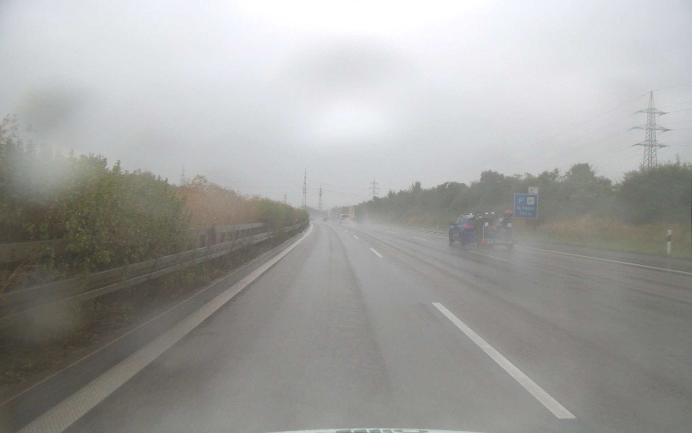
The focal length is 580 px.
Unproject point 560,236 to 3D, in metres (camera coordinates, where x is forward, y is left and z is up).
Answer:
(48.87, -17.57, -1.87)

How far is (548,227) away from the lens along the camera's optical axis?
1938 inches

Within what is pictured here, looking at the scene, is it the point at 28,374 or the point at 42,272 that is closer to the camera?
the point at 28,374

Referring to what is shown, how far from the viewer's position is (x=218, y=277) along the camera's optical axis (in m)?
13.0

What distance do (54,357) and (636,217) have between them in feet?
123

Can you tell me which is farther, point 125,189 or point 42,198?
point 125,189

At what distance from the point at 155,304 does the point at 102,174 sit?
2.05 m

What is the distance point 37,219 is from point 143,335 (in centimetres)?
184

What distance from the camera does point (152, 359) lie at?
6.23 metres

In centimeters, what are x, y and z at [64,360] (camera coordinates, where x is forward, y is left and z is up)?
(558, 275, -135)

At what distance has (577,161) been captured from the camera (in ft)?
159

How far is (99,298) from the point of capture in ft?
23.6

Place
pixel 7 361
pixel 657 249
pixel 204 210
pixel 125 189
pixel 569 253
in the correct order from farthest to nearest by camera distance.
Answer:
pixel 569 253
pixel 657 249
pixel 204 210
pixel 125 189
pixel 7 361

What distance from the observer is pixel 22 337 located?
6192 millimetres

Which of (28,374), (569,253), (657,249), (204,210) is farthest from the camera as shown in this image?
(569,253)

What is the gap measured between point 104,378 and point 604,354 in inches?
209

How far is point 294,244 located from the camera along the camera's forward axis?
103 ft

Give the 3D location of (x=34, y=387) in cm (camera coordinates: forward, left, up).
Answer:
(480, 262, -137)

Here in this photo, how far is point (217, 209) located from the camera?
1679cm

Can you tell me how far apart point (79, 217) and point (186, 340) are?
191cm

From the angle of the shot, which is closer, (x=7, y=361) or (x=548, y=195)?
(x=7, y=361)

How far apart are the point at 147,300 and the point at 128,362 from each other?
330 centimetres

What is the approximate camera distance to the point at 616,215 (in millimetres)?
39465
